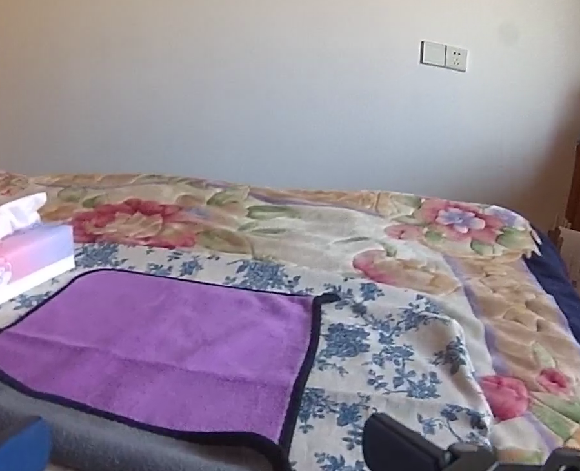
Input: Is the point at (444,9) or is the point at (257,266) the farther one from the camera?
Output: the point at (444,9)
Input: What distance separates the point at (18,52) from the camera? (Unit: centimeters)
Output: 164.4 centimetres
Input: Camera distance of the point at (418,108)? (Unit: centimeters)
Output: 160.3 centimetres
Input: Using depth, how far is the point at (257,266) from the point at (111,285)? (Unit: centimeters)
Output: 17.6 centimetres
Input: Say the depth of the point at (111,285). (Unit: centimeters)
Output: 49.7 centimetres
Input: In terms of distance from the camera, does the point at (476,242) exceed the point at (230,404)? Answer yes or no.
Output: yes
